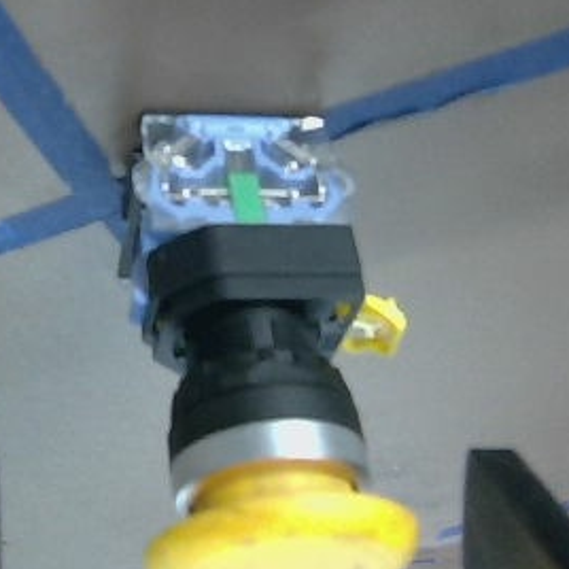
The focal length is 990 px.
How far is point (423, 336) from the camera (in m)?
0.25
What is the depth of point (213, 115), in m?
0.17
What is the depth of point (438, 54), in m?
0.17
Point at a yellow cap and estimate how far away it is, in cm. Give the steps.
Pixel: (281, 533)
Endpoints: (160, 537), (417, 537)
Apparent size = 417 - 160 = 257 px
Actual size ≈ 3.6 cm
Depth = focal length * actual size / apparent size = 990 * 3.6 / 257 = 13.9 cm
